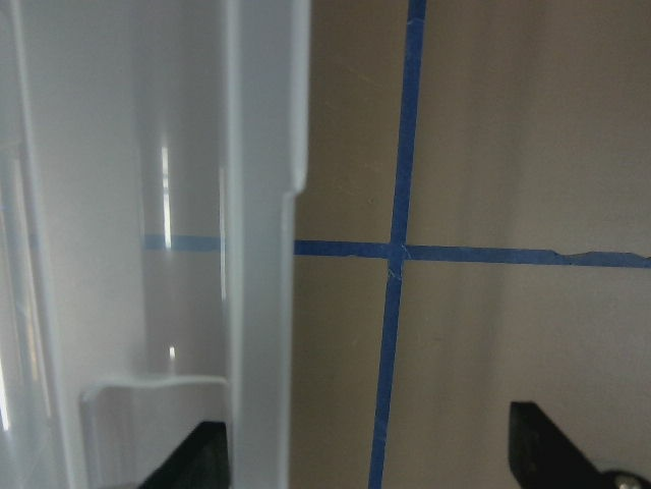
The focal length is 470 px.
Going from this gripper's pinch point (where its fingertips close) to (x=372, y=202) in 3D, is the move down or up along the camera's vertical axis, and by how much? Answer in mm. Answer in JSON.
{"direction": "up", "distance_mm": 84}

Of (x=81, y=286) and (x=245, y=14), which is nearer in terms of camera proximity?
(x=245, y=14)

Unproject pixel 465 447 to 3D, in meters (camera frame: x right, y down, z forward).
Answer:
(0.097, 0.150, 0.341)

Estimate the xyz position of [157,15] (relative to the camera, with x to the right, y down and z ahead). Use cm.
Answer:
(-9.7, -12.6, 26.1)

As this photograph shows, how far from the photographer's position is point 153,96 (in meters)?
0.273

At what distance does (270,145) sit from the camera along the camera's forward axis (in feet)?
0.924

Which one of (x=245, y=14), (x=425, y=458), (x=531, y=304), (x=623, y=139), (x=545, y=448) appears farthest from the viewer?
(x=425, y=458)

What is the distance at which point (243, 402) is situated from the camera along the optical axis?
32.7cm

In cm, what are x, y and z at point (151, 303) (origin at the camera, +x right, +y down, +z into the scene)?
(-11.7, 4.0, 30.6)

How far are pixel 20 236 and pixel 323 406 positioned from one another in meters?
0.224

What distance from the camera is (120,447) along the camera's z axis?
33.2 centimetres

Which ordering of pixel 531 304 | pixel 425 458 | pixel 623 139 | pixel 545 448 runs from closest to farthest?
pixel 545 448 < pixel 623 139 < pixel 531 304 < pixel 425 458

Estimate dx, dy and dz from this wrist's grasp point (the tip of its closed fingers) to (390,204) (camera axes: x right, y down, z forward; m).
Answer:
(0.026, -0.083, 0.134)

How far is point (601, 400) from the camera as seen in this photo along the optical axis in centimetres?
33.4

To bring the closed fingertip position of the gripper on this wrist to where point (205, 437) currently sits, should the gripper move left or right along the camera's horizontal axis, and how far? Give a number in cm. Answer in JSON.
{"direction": "left", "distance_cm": 4.5}

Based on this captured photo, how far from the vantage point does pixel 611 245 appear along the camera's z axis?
30.4 cm

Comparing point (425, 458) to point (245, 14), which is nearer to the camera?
point (245, 14)

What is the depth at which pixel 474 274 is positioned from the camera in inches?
12.08

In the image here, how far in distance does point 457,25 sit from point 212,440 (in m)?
0.248

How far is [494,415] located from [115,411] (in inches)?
10.49

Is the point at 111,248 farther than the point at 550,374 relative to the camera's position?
No

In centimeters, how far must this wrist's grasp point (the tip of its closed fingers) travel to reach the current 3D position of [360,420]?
18.6

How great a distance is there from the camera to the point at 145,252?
0.297 m

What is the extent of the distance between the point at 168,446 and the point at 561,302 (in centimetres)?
29.0

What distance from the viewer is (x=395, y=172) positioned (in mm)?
288

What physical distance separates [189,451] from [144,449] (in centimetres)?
25.4

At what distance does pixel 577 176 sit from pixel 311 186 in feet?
0.541
